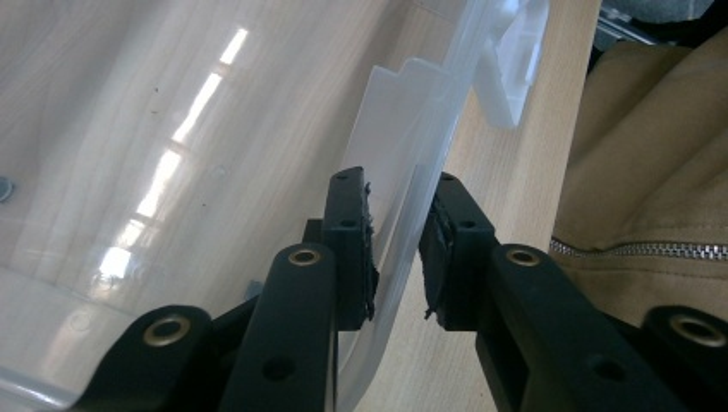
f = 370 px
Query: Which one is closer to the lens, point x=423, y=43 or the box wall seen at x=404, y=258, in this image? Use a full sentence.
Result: Comparing point x=423, y=43 with the box wall seen at x=404, y=258, the nearer to the camera is the box wall seen at x=404, y=258.
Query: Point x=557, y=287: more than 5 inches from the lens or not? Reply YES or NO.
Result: NO
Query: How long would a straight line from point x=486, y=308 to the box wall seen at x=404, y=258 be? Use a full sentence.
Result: In the real scene, point x=486, y=308 and the box wall seen at x=404, y=258 are separated by 0.8 inches, point to point.
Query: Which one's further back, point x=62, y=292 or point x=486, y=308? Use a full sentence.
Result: As for point x=62, y=292 and point x=486, y=308, the farther away is point x=62, y=292.
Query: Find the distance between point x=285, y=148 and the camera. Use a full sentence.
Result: Point x=285, y=148 has a depth from the camera of 7.2 inches.
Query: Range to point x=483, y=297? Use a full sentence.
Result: The estimated depth of point x=483, y=297 from the camera is 3.1 inches.
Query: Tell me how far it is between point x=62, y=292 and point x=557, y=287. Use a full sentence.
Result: The real-world distance between point x=62, y=292 and point x=557, y=287 is approximately 7.2 inches.
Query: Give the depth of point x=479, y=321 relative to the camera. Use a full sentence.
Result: The range from the camera to point x=479, y=321 is 3.2 inches.
